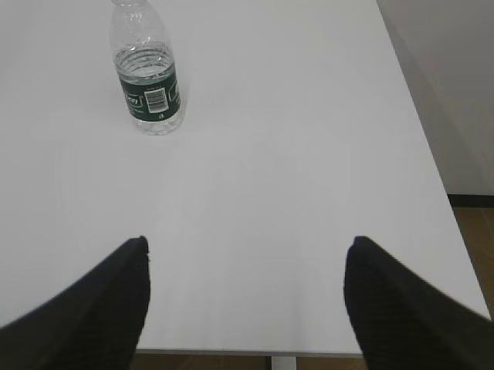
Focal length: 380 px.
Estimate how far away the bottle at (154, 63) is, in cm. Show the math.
Real size ≈ 5.9 cm
Edge pixels: (116, 71), (175, 59)
Size in the image = √((175 - 116)² + (71 - 59)²) = 60 px
Distance = focal length · real size / size in the image = 380 · 5.9 / 60 = 37.4 cm
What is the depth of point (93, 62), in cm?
52.9
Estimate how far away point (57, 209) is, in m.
0.39
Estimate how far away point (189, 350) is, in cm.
31.2
